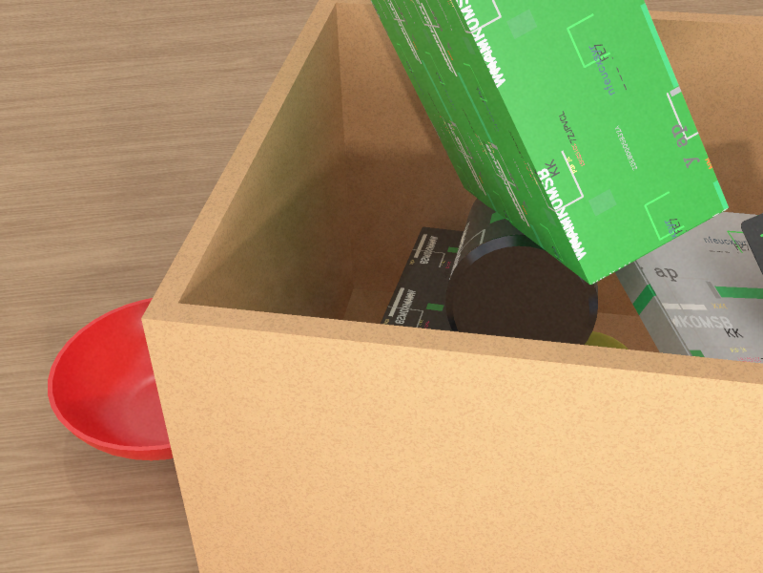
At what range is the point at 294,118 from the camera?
0.552 metres

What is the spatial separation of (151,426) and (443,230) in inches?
8.82

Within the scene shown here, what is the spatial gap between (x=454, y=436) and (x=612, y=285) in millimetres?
332

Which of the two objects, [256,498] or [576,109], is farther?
[256,498]

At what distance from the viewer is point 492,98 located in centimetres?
40.4

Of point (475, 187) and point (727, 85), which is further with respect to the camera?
point (727, 85)

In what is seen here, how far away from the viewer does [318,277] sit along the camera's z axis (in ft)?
2.106

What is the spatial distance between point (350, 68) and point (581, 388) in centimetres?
32.7

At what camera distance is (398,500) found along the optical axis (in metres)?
0.441

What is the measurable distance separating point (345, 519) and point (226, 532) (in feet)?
0.198

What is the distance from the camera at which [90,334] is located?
0.676 m

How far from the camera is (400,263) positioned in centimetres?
73.4

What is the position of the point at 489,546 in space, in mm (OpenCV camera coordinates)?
(46, 111, 449)

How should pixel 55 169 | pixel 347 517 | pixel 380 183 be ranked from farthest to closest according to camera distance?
pixel 55 169 → pixel 380 183 → pixel 347 517

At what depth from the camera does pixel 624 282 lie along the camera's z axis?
1.735 feet

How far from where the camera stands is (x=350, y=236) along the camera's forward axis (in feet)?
2.386

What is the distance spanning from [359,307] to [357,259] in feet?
0.112

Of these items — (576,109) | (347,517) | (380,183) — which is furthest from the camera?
(380,183)

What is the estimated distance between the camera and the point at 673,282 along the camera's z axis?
52.1 centimetres

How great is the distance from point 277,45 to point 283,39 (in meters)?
0.014

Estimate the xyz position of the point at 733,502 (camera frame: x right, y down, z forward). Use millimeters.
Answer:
(135, 83, 404)

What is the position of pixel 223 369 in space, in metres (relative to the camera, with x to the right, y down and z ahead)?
(-0.062, 0.032, 0.411)

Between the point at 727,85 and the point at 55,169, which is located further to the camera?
the point at 55,169
